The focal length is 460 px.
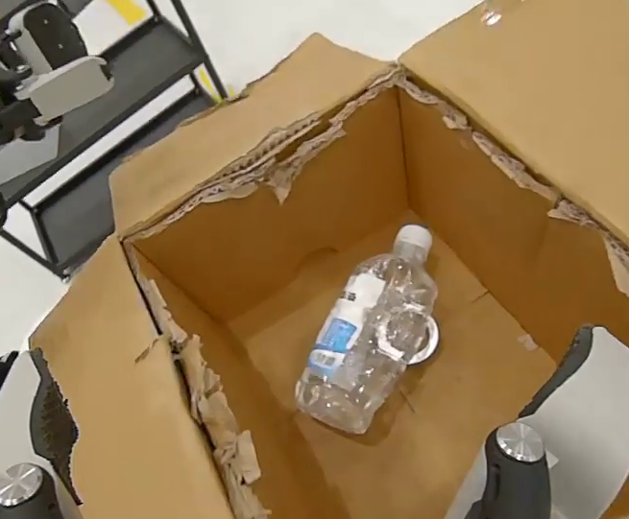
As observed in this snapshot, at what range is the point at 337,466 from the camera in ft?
1.16

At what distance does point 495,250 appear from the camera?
341 millimetres

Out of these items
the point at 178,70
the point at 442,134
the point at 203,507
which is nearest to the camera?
the point at 203,507

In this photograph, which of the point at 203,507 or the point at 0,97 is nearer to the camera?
the point at 203,507

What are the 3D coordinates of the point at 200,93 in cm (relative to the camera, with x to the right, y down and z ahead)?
(-41.6, -56.6, 165.0)

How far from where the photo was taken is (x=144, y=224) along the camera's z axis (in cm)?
33.0

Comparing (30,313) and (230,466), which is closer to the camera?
(230,466)

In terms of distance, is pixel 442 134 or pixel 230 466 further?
pixel 442 134

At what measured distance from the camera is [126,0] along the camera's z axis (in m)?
2.25

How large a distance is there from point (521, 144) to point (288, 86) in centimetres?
19.5

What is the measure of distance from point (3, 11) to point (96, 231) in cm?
64.3

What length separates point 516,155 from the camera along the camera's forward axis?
26.4 centimetres

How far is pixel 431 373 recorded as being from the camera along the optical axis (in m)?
0.37

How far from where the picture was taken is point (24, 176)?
120.8 centimetres

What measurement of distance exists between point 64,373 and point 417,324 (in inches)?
9.85

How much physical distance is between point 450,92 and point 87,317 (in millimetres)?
278

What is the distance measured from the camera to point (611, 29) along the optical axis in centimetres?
28.1

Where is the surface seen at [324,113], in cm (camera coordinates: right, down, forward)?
(0.2, -10.2, 33.9)

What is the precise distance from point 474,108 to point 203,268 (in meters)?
0.23

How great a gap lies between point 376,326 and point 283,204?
4.70 inches

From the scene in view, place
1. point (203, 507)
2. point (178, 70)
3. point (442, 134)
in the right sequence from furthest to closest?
point (178, 70) → point (442, 134) → point (203, 507)

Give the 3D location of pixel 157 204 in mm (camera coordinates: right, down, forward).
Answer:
(-117, -38, 337)

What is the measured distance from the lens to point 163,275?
0.35m
